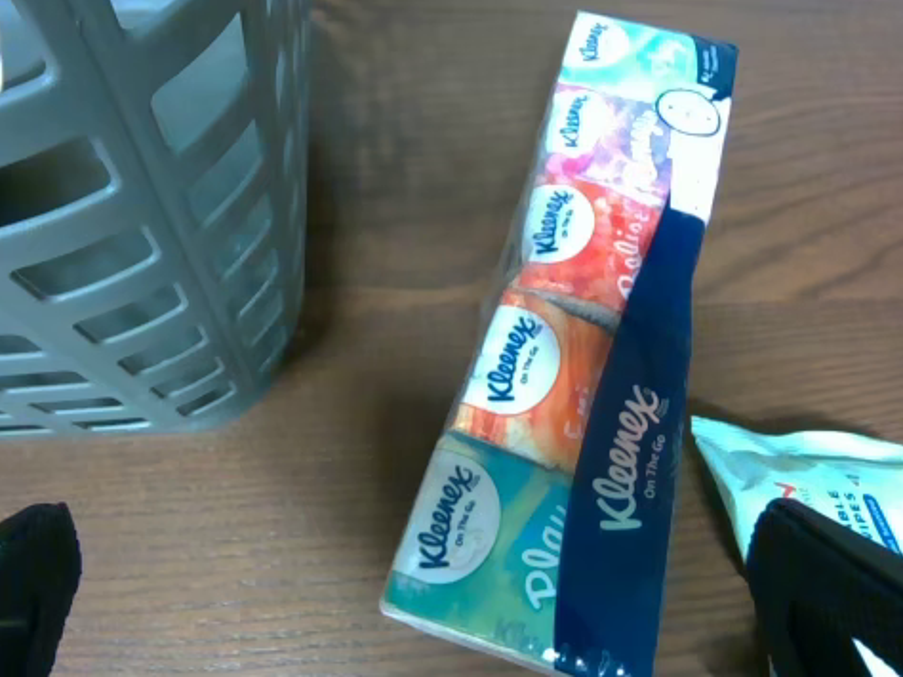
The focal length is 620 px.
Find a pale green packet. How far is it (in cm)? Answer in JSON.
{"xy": [471, 584], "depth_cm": 16.5}
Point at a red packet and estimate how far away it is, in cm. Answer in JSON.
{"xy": [530, 388], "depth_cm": 18.9}
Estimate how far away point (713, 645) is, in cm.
21.1
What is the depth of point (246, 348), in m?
0.179
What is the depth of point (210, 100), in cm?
10.3
